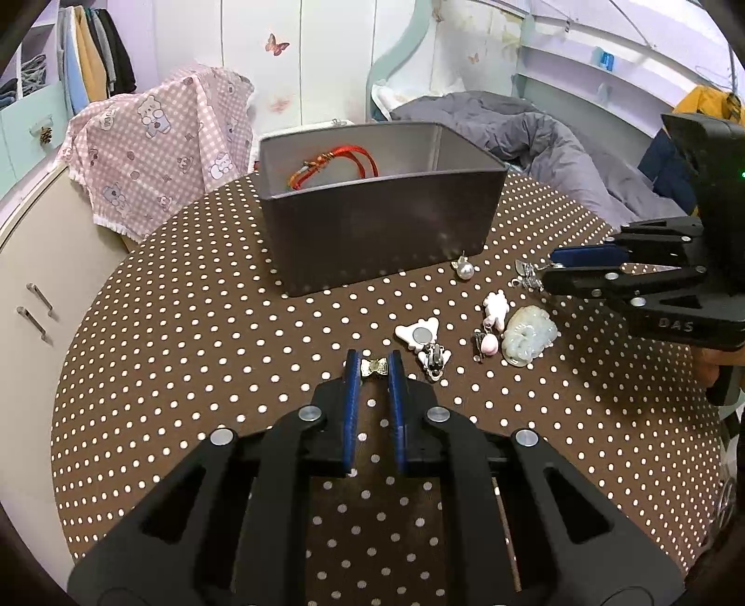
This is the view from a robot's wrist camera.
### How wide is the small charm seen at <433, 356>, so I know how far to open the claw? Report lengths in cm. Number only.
1.4

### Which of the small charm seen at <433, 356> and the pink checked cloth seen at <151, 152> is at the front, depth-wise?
small charm

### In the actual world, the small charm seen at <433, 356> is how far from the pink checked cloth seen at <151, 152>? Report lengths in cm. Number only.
90.3

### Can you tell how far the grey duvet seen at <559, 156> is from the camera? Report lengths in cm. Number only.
71.2

